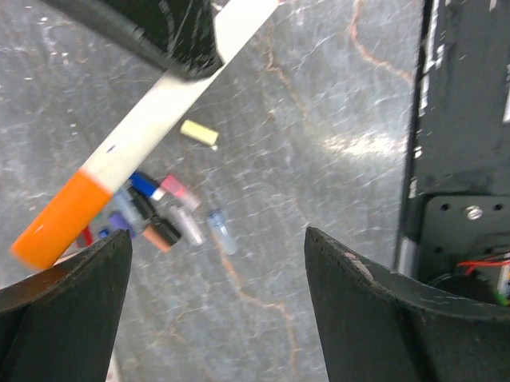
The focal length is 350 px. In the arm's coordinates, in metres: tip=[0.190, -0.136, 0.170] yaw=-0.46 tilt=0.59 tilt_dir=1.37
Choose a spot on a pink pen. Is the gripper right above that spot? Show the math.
Pink pen: pixel (172, 185)
Going straight down, the gripper lands at: (250, 156)
Offset right in the image: about -0.069 m
Offset up in the image: about -0.026 m
Image right, in the arm's axes = (cos(yaw), sin(yaw)) = (cos(-0.46), sin(-0.46)) = (0.896, -0.444)
Image up, in the arm's axes = (-sin(yaw), cos(yaw)) = (0.444, 0.896)
Move = offset right * image right + offset up * image up = -0.069 * (0.896, -0.444) + (-0.026) * (0.444, 0.896) = (-0.073, 0.007) m
Goal = tip + move = (0.190, -0.136) + (-0.073, 0.007) = (0.117, -0.129) m
Distance to move = sqrt((-0.073)^2 + 0.007^2) = 0.073 m
Lined up (within 0.02 m)? 0.073 >= 0.02, so no
